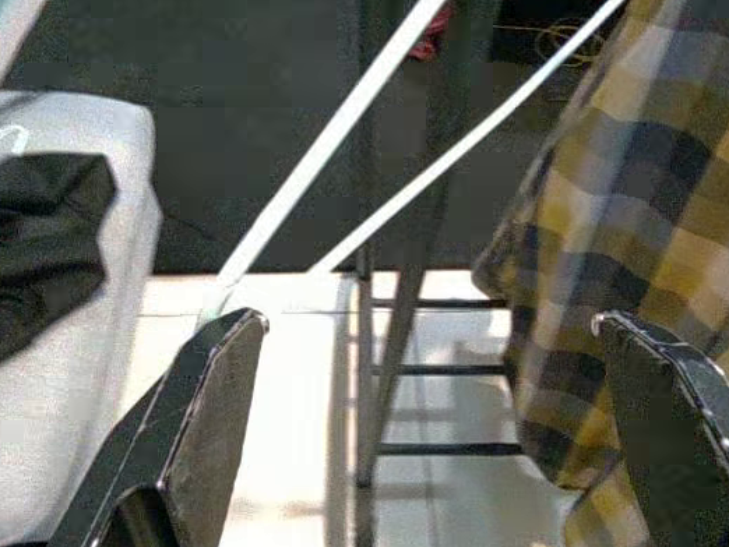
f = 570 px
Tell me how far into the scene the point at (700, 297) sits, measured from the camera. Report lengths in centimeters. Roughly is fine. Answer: 42 centimeters.
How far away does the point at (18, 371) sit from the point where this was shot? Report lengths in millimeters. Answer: 545 millimeters.
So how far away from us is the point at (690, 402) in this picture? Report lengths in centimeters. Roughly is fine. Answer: 8 centimeters.
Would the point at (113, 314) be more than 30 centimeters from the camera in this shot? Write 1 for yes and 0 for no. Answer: 1
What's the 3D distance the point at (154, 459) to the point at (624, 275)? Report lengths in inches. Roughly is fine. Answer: 19 inches.
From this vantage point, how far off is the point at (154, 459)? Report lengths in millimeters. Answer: 73 millimeters.
